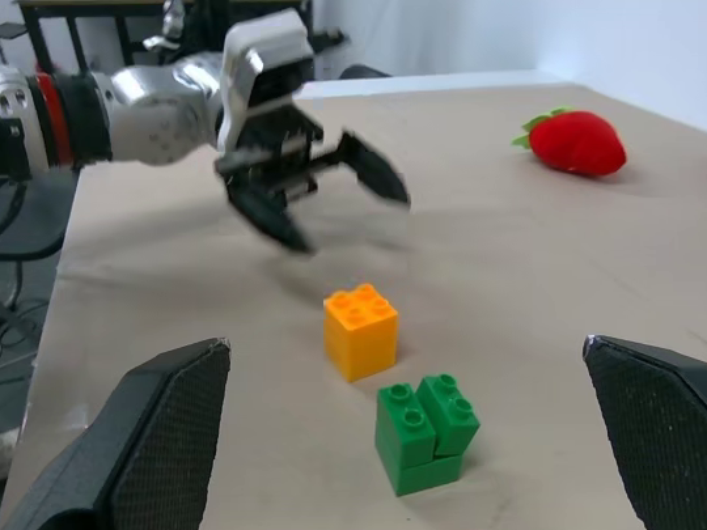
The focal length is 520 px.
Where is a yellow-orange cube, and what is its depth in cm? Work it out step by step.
Pixel: (362, 330)
Endpoints: (361, 284), (361, 378)
Size in the image = 378 - 284 = 94 px
True size ≈ 5.1 cm
Depth = focal length × true size / size in the image = 520 × 5.1 / 94 = 28.2 cm
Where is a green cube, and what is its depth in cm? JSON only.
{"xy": [427, 431], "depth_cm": 20.6}
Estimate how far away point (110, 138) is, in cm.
33.6
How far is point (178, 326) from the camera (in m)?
0.320
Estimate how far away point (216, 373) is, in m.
0.091
